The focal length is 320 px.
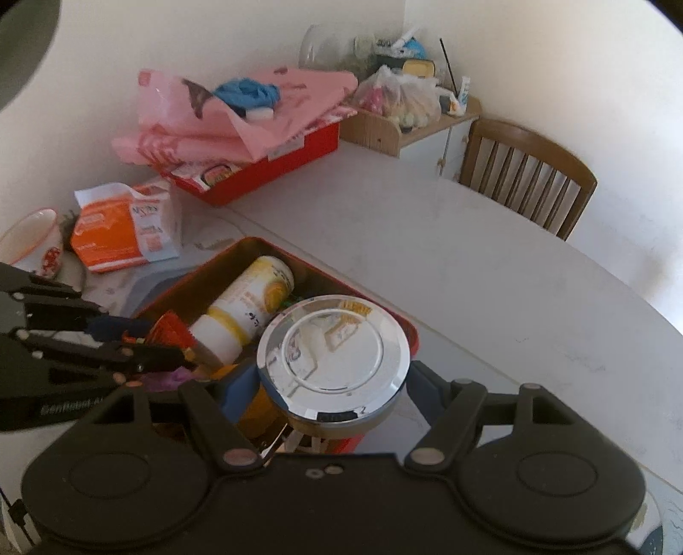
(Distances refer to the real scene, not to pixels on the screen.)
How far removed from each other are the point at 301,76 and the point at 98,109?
372 mm

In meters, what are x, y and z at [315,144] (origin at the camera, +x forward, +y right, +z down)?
(0.517, -0.036, -0.258)

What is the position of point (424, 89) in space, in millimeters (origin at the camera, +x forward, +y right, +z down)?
(600, 201, -460)

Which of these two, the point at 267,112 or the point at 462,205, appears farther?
the point at 462,205

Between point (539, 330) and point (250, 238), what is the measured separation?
32.4cm

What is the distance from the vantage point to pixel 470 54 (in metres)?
0.776

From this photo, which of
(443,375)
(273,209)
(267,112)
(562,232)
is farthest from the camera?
(562,232)

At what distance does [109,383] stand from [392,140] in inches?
23.55

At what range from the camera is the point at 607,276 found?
0.375 m

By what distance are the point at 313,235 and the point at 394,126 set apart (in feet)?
1.030

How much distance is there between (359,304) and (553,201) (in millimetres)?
1029

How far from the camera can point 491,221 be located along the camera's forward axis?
44.0cm

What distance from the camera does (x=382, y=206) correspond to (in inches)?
17.54

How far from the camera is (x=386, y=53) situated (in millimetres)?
677

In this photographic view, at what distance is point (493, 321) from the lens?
312 mm

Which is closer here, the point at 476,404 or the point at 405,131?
the point at 476,404

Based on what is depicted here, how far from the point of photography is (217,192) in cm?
41.5

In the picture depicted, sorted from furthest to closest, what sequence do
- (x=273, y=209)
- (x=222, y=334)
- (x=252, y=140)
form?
(x=273, y=209), (x=252, y=140), (x=222, y=334)

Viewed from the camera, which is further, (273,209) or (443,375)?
(273,209)

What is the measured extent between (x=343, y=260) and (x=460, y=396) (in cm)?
29.0

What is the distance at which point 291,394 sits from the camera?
12.7cm

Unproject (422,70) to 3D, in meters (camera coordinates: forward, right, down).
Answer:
(0.738, 0.253, -0.646)

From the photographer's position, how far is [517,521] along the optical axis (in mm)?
35
